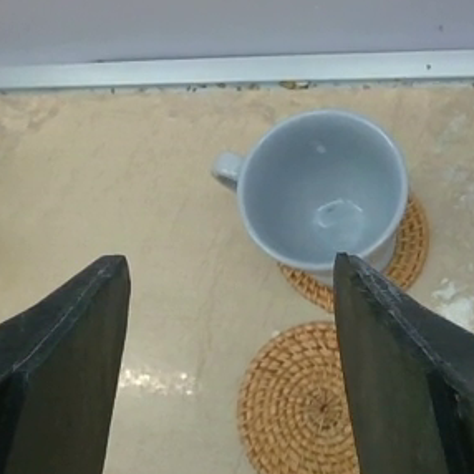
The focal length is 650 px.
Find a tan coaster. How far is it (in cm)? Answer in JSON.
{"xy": [295, 430], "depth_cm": 38.9}
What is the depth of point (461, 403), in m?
0.066
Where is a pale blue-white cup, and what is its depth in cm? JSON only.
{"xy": [322, 188], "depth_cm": 38.7}
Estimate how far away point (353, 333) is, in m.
0.121
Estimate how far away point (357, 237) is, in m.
0.393
